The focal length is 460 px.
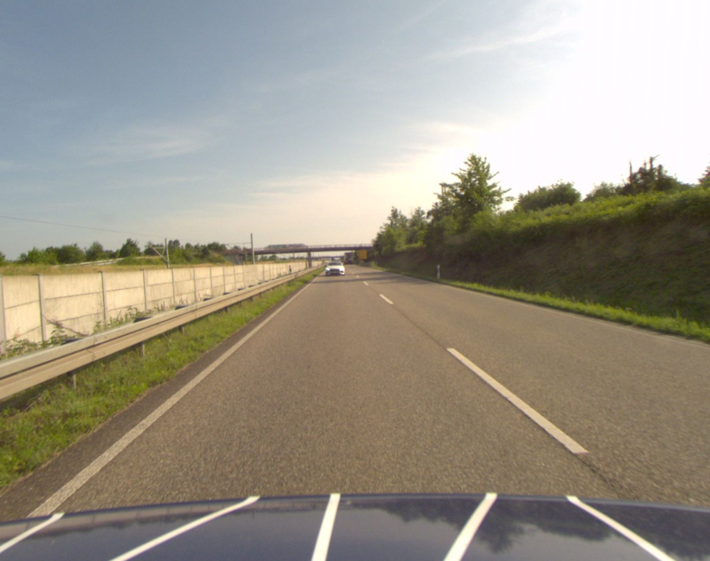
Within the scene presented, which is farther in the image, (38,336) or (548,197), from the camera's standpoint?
(548,197)

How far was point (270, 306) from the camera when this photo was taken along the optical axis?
1610 cm

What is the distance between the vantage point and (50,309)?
18454 millimetres

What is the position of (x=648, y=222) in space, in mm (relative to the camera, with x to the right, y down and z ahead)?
(11178, -2215, 18097)

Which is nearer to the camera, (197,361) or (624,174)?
(197,361)

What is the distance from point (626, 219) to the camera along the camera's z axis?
19892 mm

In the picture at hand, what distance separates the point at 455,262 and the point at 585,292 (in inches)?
881

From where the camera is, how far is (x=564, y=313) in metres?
12.1

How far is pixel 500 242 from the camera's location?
96.6 ft

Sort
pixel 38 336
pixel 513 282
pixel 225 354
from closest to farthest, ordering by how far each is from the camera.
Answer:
pixel 225 354
pixel 38 336
pixel 513 282

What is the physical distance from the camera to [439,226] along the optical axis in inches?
1838

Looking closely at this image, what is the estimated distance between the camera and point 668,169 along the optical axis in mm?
50108

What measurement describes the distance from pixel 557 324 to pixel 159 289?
1024 inches

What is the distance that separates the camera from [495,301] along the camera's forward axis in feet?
51.9

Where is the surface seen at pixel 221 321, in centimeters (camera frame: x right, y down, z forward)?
(-374, 114, 1265)

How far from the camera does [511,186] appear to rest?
3794 centimetres

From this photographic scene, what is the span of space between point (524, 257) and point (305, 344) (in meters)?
20.1

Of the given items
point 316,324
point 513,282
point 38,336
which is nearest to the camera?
point 316,324

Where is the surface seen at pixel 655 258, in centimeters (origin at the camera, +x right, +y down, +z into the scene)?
(960, -72, 1526)

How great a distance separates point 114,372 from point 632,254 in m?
16.8

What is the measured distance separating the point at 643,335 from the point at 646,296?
5.41 m

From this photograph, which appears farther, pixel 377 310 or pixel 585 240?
pixel 585 240

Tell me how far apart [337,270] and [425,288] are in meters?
22.5
